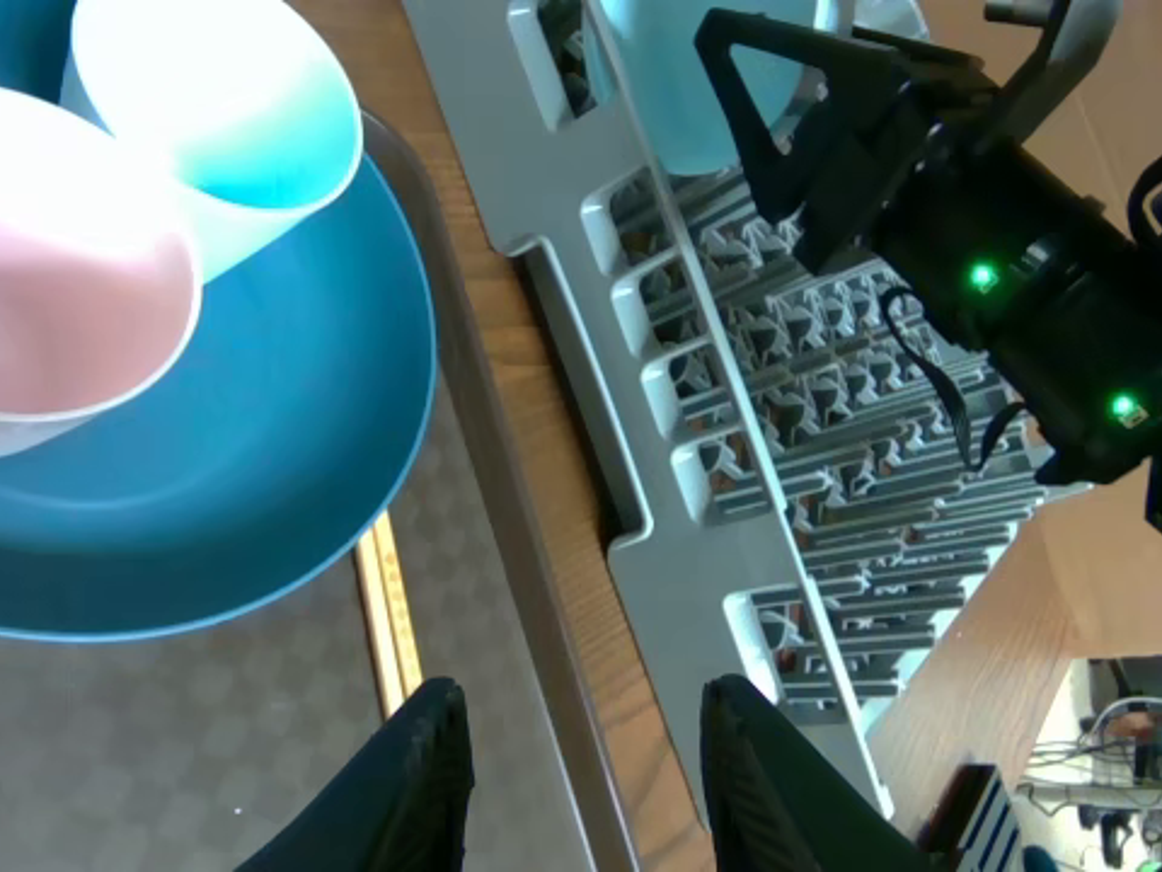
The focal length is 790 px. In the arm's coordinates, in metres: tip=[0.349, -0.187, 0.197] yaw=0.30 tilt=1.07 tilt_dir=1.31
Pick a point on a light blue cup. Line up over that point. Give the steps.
Light blue cup: at (206, 76)
Going straight down, the gripper lands at: (109, 730)
Gap right in the image ≈ -0.029 m (as if seen from straight overhead; perspective puts the point's pixel right of the landing spot)
Gap up in the image ≈ 0.187 m
Image right, in the arm's axes = (cos(yaw), sin(yaw)) = (cos(0.30), sin(0.30)) = (0.955, 0.296)
Image up, in the arm's axes = (-sin(yaw), cos(yaw)) = (-0.296, 0.955)
Move = gap right × image right + gap up × image up = -0.029 × (0.955, 0.296) + 0.187 × (-0.296, 0.955) = (-0.083, 0.170) m
Target = tip + move = (0.349, -0.187) + (-0.083, 0.170) = (0.266, -0.017) m
Length of the move = √((-0.083)² + 0.170²) = 0.189 m
Lined up already (within 0.02 m)? 0.189 ≥ 0.02, so no
